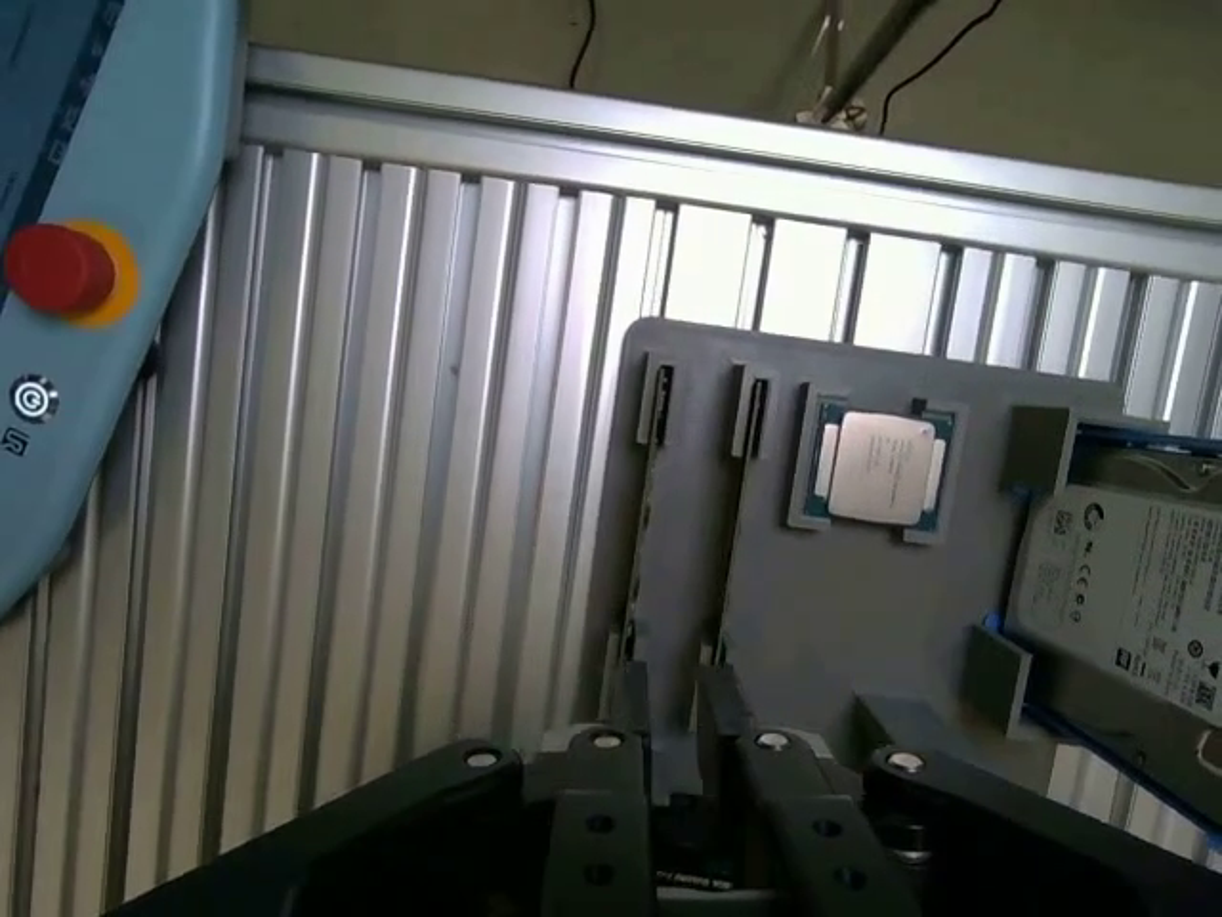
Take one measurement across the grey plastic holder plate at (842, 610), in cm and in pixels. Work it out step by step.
Physical size ≈ 17.2 cm
Edges: (601, 519), (1007, 577)
Apparent size = √((1007 − 601)² + (577 − 519)²) = 410 px
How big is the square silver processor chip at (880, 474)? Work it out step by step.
Physical size ≈ 4.2 cm
Edges: (873, 520), (891, 414)
Apparent size = √((891 − 873)² + (520 − 414)²) = 108 px
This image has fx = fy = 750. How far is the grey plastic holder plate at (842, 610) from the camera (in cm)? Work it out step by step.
Distance from the camera = focal length × physical size ÷ apparent size = 750 × 17.2 ÷ 410 = 31.5 cm
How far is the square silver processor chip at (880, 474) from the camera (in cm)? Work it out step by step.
Distance from the camera = focal length × physical size ÷ apparent size = 750 × 4.2 ÷ 108 = 29.2 cm
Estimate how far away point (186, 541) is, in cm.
31.3
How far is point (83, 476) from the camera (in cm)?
27.5
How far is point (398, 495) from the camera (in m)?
0.313
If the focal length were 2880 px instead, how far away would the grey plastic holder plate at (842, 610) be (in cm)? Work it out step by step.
Distance from the camera = focal length × physical size ÷ apparent size = 2880 × 17.2 ÷ 410 = 120.8 cm
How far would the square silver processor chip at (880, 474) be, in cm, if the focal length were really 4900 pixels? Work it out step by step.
Distance from the camera = focal length × physical size ÷ apparent size = 4900 × 4.2 ÷ 108 = 190.6 cm
